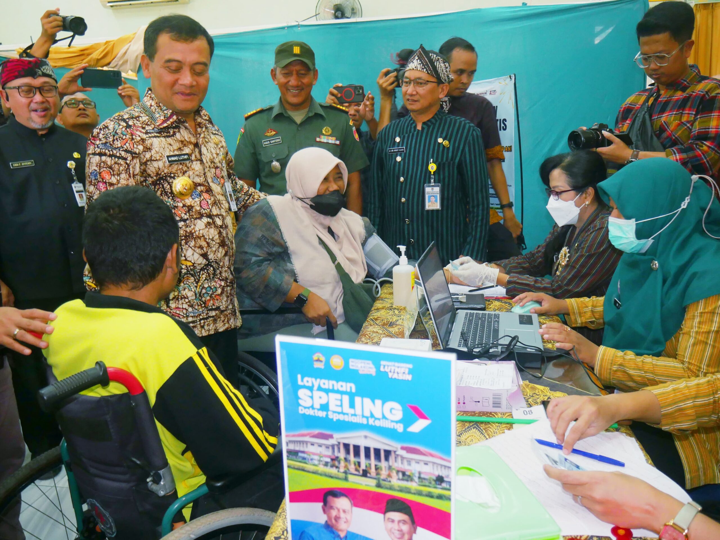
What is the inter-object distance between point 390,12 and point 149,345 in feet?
19.3

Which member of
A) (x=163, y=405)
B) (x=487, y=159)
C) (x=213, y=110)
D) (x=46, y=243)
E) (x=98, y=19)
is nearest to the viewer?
(x=163, y=405)

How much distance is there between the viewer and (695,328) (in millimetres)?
1328

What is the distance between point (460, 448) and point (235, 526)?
49 cm

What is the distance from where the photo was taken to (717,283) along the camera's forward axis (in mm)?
1303

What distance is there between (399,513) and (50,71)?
2568 millimetres

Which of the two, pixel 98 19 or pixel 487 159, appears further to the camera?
pixel 98 19

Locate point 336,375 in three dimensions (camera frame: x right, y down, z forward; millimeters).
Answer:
(-30, 133, 642)

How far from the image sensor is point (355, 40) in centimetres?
372

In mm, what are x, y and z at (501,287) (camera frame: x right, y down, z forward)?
(610, 75, 2184)

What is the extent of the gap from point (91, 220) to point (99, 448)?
536 millimetres

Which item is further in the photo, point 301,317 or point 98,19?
point 98,19

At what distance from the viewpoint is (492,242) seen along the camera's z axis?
320 cm

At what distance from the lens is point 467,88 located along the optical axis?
3.35 m

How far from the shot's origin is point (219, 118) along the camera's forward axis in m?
4.00

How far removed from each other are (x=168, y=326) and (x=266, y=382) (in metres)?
1.07

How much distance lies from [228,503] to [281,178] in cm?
186

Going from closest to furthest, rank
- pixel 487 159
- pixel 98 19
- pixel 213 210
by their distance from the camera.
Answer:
pixel 213 210 → pixel 487 159 → pixel 98 19

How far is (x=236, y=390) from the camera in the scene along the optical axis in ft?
3.90

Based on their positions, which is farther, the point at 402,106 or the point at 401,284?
the point at 402,106

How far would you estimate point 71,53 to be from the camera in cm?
435

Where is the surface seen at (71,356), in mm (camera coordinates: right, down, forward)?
(-626, 188, 1101)

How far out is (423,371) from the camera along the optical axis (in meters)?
0.60
